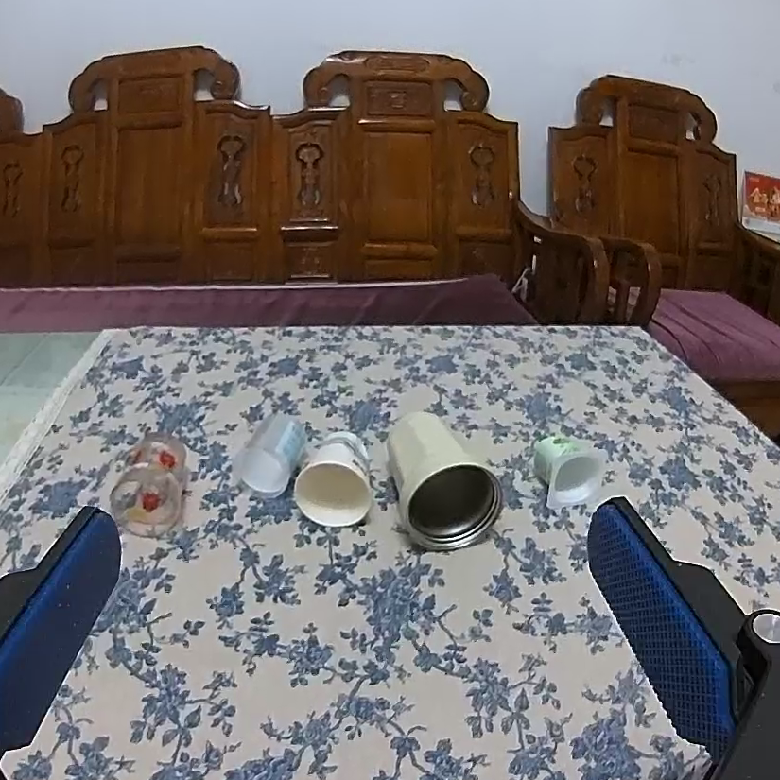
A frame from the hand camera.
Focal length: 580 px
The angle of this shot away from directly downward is 62°.
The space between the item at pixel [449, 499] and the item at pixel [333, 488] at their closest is 2 cm.
